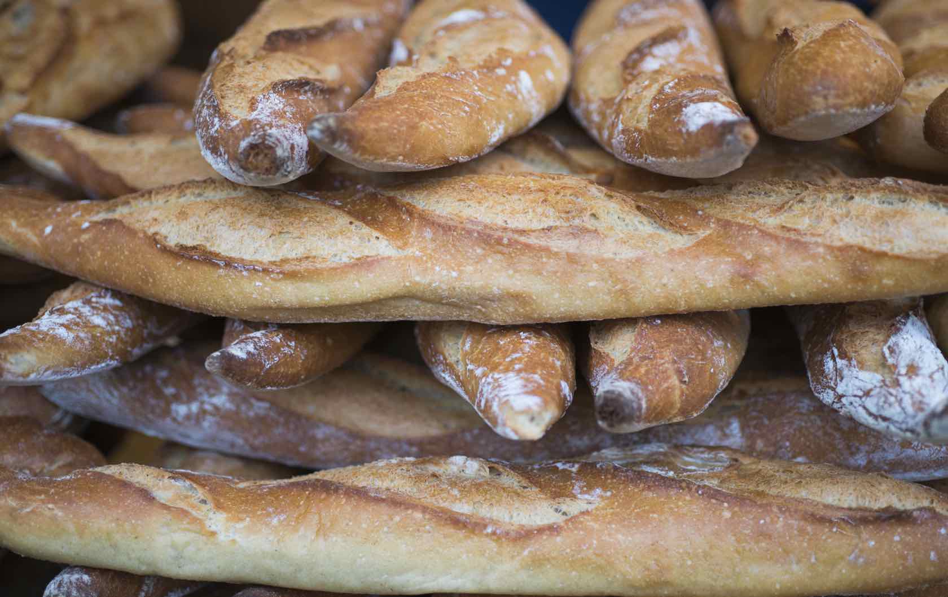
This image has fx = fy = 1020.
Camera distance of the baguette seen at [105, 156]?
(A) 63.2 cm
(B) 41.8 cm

A

